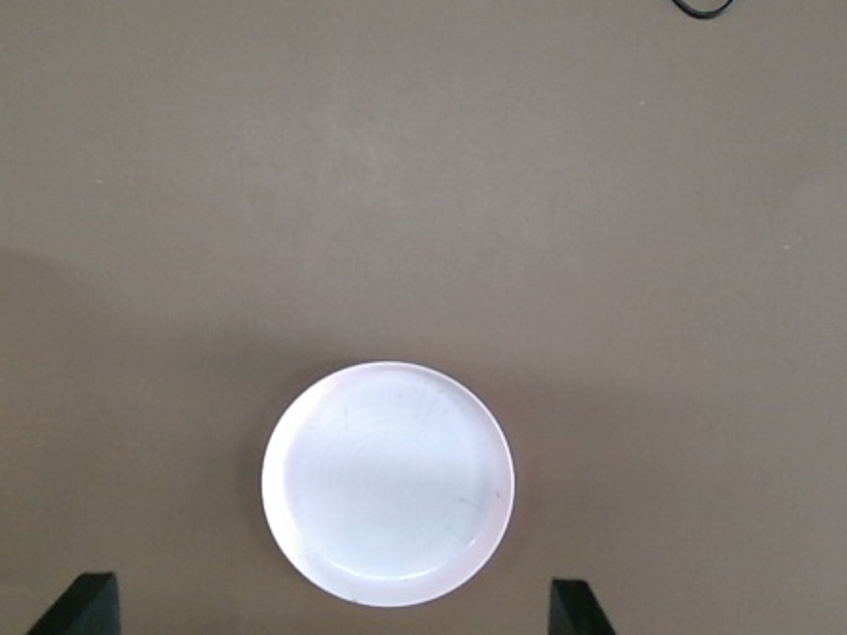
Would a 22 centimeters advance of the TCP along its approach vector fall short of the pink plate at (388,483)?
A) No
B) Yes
B)
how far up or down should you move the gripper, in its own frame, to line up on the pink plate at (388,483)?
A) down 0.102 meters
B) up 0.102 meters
A)
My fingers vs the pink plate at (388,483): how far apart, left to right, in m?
right 0.013 meters
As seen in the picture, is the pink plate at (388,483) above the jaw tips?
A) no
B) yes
B)
